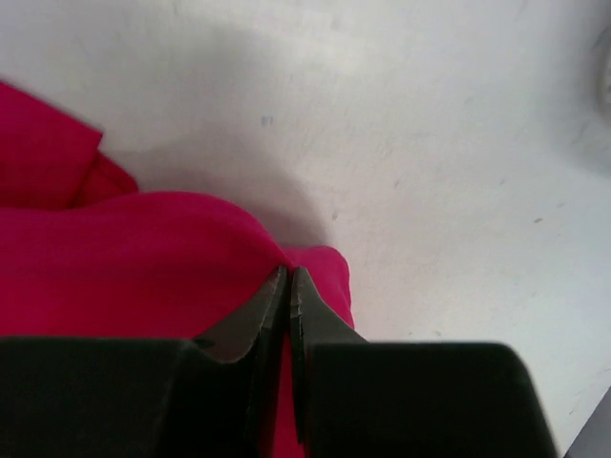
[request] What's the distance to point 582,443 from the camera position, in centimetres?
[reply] 48.2 cm, roughly.
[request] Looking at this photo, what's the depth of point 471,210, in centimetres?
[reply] I'd estimate 27.9 cm.
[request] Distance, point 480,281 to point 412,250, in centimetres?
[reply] Roughly 7.5 cm.
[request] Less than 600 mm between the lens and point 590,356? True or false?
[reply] true
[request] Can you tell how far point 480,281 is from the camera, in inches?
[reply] 12.2 in from the camera.
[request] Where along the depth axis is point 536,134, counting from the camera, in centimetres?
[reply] It's 26.2 cm away.
